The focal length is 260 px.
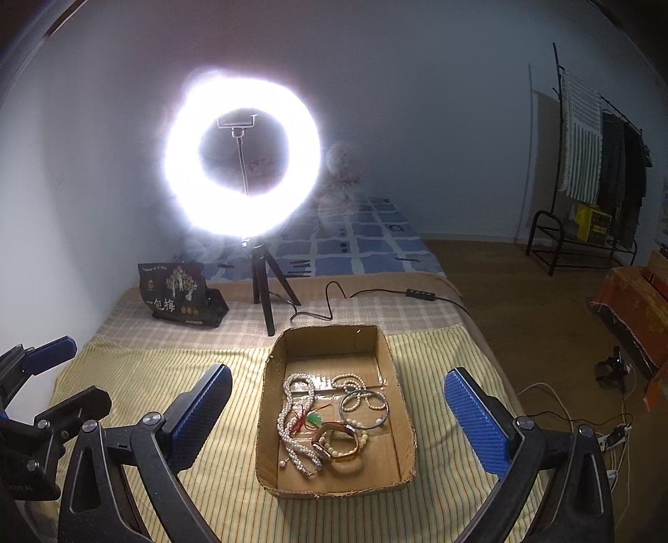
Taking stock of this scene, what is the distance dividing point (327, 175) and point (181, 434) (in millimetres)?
1172

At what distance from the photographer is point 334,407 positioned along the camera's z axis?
0.353m

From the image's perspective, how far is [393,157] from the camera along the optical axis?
149.7 cm

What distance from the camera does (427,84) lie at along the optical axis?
3.910 feet

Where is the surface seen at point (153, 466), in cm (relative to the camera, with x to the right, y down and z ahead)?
(-4.9, 4.8, 4.3)

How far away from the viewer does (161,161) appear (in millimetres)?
763

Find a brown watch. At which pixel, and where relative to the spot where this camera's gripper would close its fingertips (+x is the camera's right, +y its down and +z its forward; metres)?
[338,445], offset (0.002, 0.169, 0.169)

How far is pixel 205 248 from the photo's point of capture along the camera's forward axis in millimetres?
987

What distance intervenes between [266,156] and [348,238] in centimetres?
62.4

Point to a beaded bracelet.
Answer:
(353, 382)

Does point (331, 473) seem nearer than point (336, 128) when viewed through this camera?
Yes

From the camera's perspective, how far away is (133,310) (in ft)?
1.895

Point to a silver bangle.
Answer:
(364, 409)

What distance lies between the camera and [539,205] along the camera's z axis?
1.564 m

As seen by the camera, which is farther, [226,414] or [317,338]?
[317,338]

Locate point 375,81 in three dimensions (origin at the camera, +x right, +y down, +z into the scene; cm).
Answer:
(24.5, -131.8, 120.9)

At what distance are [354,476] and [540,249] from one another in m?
2.236

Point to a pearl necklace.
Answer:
[292, 422]

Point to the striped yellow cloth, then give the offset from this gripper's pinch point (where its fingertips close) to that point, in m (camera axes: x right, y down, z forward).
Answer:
(167,368), offset (-0.333, 0.116, 0.282)

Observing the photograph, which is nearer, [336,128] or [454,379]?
[454,379]

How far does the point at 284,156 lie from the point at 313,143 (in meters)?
0.054

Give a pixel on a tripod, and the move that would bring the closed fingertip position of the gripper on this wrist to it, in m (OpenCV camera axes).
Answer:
[263,293], offset (-0.147, -0.032, 0.373)

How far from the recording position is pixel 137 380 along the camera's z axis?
0.378 metres
